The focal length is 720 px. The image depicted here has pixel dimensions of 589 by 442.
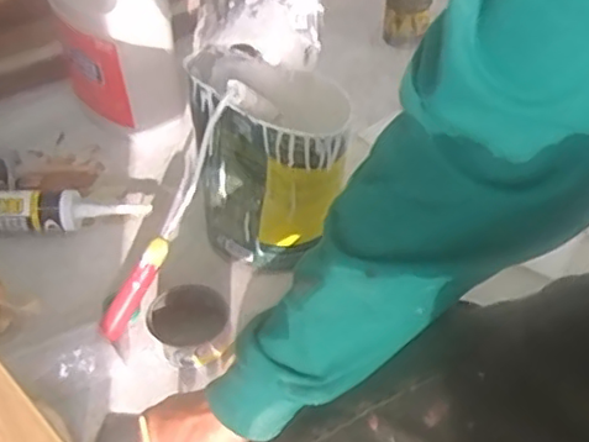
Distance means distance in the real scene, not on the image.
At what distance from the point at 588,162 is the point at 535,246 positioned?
5.5 centimetres

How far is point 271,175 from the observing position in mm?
762

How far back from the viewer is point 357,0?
4.588 ft

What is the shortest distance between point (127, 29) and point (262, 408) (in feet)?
1.961

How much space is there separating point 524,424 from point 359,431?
123mm

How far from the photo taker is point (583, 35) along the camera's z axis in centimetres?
31.5

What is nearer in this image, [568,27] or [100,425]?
[568,27]

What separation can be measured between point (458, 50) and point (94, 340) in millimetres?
539

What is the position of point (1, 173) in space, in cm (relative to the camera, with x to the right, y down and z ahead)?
(-37.1, -5.9, 92.4)

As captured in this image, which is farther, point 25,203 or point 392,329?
point 25,203

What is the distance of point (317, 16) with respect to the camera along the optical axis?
74.5 cm

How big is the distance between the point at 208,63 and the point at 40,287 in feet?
1.043

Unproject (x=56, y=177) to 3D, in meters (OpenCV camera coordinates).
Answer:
(-0.310, -0.056, 0.947)

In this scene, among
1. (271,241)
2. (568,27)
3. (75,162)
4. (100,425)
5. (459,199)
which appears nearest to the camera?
(568,27)

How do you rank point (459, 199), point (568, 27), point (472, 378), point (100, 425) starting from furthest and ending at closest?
point (100, 425), point (472, 378), point (459, 199), point (568, 27)

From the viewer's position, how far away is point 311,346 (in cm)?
47.0

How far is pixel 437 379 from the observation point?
1.578 feet

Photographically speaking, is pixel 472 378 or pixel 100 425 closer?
pixel 472 378

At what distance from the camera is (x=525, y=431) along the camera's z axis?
42.6 centimetres

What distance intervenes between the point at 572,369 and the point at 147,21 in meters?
0.688

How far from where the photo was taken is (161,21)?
91.9 cm

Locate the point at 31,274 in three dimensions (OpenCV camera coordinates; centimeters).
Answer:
(-30.2, 6.2, 82.3)

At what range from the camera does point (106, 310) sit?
774 mm
